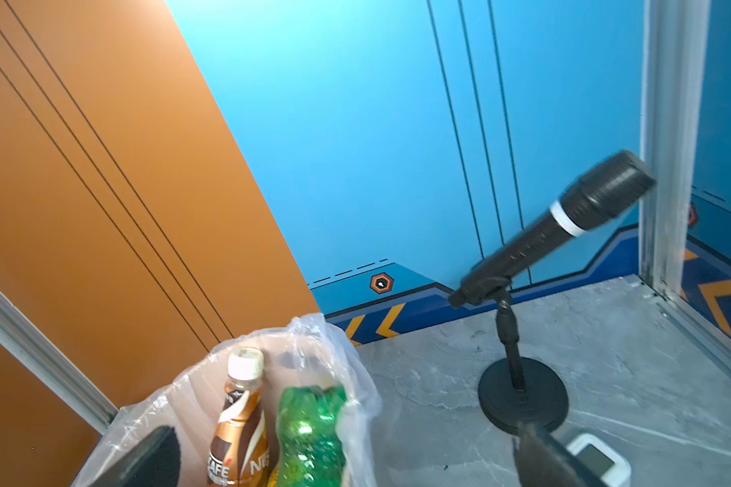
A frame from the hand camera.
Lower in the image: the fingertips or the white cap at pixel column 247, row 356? the fingertips
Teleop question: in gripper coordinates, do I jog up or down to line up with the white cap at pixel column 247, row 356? down
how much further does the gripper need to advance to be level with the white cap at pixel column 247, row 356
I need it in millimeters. ~192 mm
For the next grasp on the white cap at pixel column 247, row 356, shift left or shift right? left
